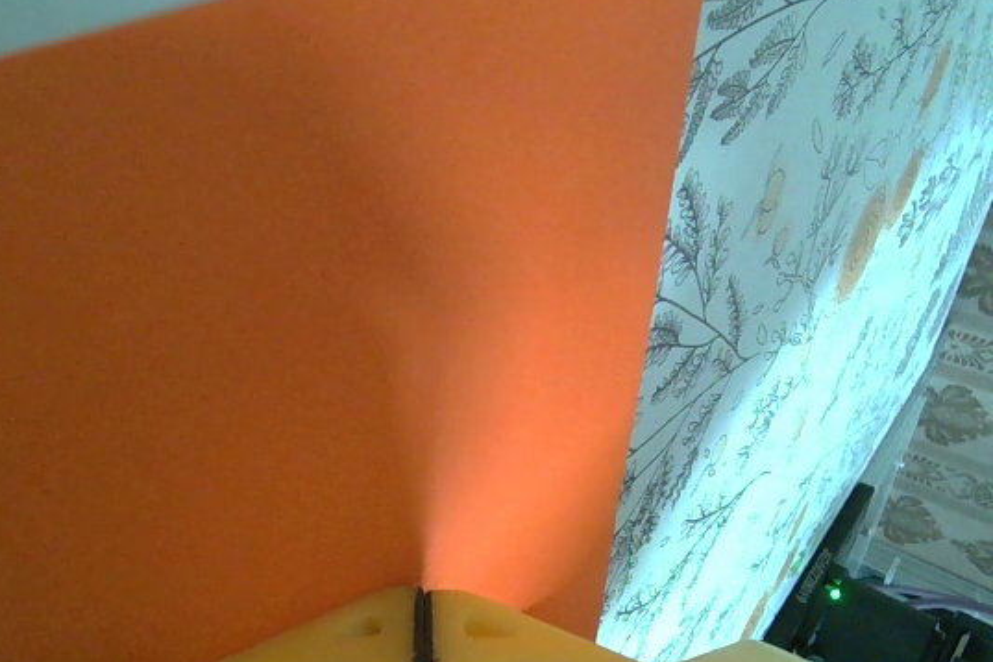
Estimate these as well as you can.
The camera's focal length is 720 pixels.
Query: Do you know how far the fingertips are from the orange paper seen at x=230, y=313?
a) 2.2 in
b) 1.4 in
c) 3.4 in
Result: a
